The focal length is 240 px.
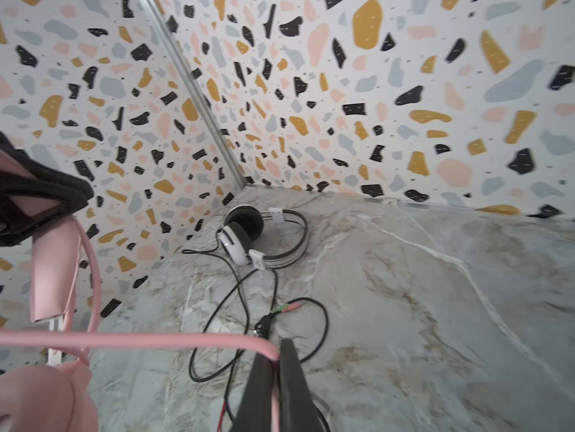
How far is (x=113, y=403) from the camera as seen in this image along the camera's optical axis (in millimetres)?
434

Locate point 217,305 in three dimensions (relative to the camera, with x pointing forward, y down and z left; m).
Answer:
(0.521, 0.183, 0.155)

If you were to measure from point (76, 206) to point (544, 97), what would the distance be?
56.2 cm

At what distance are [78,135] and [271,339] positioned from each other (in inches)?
27.13

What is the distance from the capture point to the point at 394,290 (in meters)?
0.405

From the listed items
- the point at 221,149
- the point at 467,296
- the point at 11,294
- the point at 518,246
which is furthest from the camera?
the point at 221,149

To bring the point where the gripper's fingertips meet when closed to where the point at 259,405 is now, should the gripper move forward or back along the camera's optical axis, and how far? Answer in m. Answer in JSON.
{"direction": "back", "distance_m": 0.031}

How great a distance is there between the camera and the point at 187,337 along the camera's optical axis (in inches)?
3.50

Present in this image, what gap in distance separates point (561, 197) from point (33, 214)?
2.202ft

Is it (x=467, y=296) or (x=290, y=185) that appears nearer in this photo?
(x=467, y=296)

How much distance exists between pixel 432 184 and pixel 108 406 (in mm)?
744

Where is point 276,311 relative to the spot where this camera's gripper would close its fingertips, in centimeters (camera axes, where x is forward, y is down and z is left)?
(35.0, 11.5, 1.6)

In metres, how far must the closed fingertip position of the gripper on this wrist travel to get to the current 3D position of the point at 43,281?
0.219

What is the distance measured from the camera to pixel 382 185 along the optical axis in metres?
0.593

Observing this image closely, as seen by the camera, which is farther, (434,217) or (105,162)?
(105,162)

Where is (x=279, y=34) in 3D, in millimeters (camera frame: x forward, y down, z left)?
(512, -362, 18)

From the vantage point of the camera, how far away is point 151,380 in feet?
1.444

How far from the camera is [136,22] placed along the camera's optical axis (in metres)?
0.659

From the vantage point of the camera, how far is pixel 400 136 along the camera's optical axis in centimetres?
49.4

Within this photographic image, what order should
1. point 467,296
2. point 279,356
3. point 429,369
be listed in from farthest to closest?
point 467,296
point 429,369
point 279,356

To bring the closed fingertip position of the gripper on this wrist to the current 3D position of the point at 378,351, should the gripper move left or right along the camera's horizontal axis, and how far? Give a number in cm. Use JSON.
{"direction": "right", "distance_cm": 13.2}

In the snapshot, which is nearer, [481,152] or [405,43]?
[405,43]

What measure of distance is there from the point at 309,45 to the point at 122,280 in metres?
0.792

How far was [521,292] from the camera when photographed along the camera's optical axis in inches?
13.35

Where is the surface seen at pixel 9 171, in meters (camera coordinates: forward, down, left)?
(0.171, -0.032, 0.210)

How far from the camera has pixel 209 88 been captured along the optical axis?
2.465 ft

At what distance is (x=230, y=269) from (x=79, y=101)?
1.876ft
